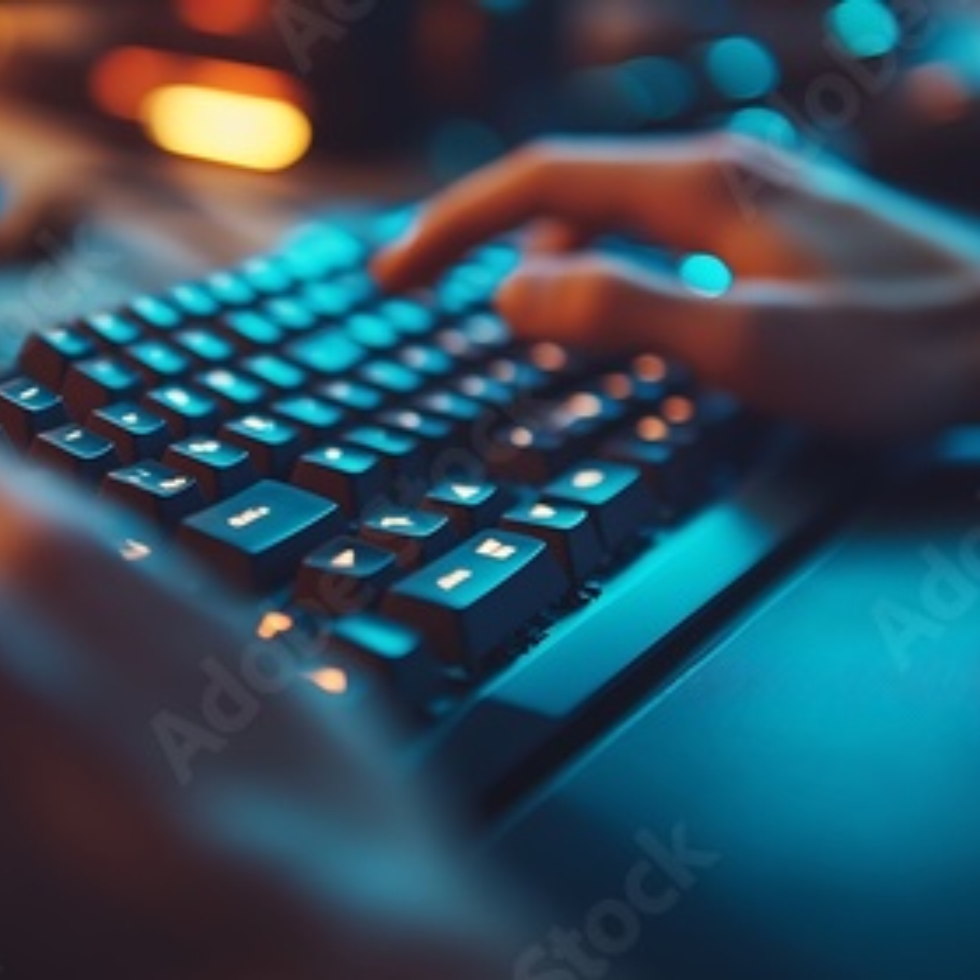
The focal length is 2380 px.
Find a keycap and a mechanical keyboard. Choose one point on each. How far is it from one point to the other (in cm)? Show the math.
Keycap: pixel (477, 596), depth ≈ 37.7 cm
Mechanical keyboard: pixel (411, 484), depth ≈ 41.8 cm
Difference across the image ≈ 2.1 cm
Depth difference = 41.8 - 37.7 = 4.1 cm
Total distance = sqrt(difference across the image^2 + depth difference^2) = sqrt(2.1^2 + 4.1^2) = 4.6 cm
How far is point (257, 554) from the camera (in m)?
0.380
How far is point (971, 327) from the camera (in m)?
0.478
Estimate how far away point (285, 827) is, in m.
0.335
